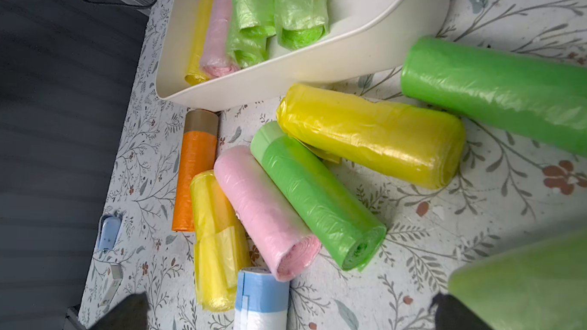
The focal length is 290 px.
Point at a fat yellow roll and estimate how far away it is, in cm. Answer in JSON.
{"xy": [402, 139], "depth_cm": 19.1}
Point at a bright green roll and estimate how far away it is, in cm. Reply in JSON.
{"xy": [345, 225], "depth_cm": 20.4}
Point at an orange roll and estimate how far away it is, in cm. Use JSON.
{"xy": [198, 154], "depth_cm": 37.3}
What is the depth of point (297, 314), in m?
0.261
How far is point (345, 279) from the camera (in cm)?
23.9
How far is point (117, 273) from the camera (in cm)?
49.8
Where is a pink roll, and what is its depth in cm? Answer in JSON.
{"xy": [287, 243], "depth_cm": 22.8}
